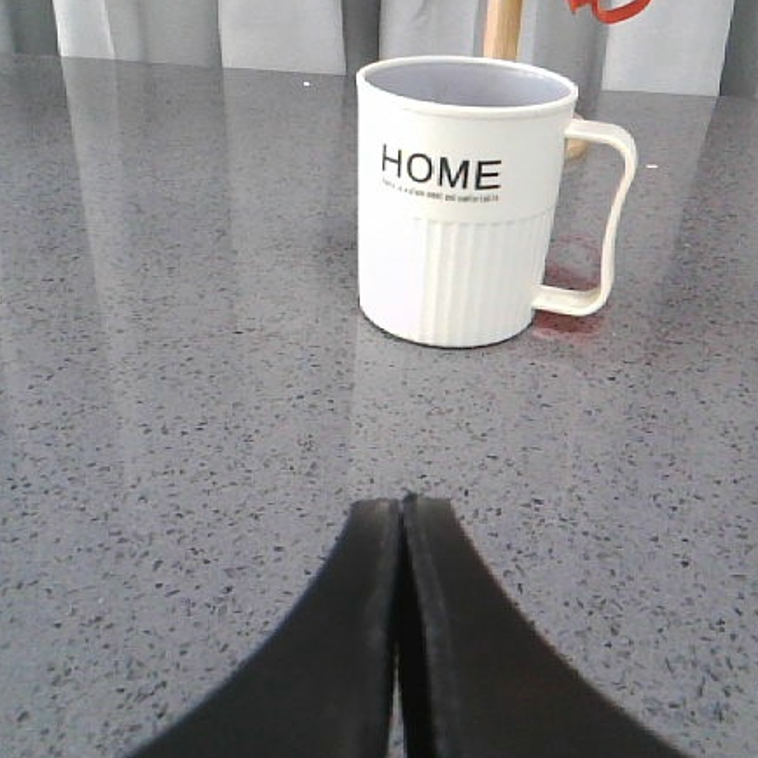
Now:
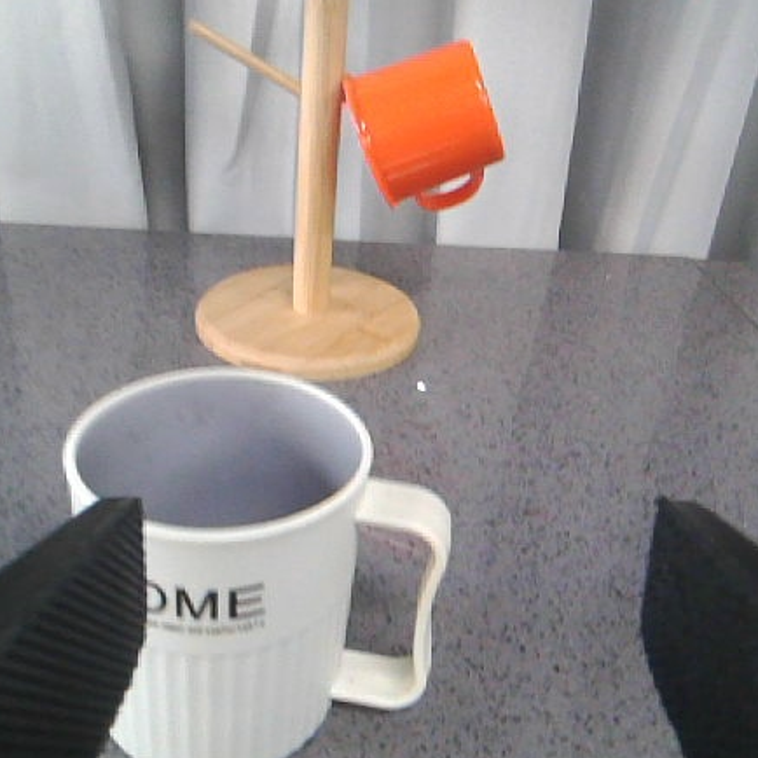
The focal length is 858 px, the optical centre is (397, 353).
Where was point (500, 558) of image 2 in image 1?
[664, 266]
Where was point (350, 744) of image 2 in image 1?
[547, 343]
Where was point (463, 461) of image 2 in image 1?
[631, 214]
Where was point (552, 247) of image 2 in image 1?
[713, 93]
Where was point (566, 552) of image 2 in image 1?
[722, 266]
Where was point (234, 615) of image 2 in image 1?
[479, 186]
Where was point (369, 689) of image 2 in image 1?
[562, 303]
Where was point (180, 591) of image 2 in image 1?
[443, 158]
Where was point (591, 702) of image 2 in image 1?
[741, 340]
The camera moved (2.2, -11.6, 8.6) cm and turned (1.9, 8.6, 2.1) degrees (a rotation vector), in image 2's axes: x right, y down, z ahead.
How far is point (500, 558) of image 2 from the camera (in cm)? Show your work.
Match in image 1: (664, 266)
Lens distortion: small
Corrected for the turn = (664, 266) rotated by (-1.9, -8.6, -2.1) degrees = (525, 290)
Disparity in y = 290 - 558 = -268 px
Pixels from centre = 290 - 353 = -63 px
Depth = (focal length * move down - pixels from centre * move ahead) / disparity = (858 * (-11.6) - (-63) * 8.6) / (-268) = (-9952.8 - (-541.8)) / (-268) = -9411 / (-268) = 35.1 cm
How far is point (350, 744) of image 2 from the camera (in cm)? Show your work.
Match in image 1: (547, 343)
Lens distortion: small
Corrected for the turn = (547, 343) rotated by (-1.9, -8.6, -2.1) degrees = (417, 368)
Disparity in y = 368 - 744 = -376 px
Pixels from centre = 368 - 353 = 15 px
Depth = (focal length * move down - pixels from centre * move ahead) / disparity = (858 * (-11.6) - 15 * 8.6) / (-376) = (-9952.8 - 129) / (-376) = -10081.8 / (-376) = 26.8 cm
